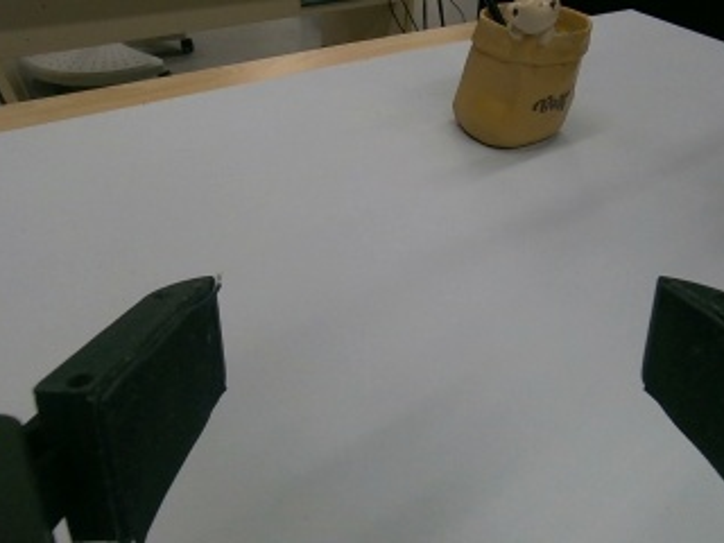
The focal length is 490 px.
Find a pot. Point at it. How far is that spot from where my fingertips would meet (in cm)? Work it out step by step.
Where the fingertips would meet: pixel (424, 303), depth ~ 11.4 cm
Pot: pixel (519, 87), depth ~ 31.7 cm
Ahead = object depth - fingertip depth = 31.7 - 11.4 = 20.3 cm
Right of the fingertips ~ 7.9 cm
Down from the fingertips ~ -12.7 cm
Straight-line distance = sqrt(ahead**2 + right**2 + down**2) = sqrt(20.3**2 + 7.9**2 + (-12.7)**2) = 25.2 cm
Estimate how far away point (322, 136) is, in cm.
35.0
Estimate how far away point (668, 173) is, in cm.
33.8
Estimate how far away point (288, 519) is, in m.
0.163
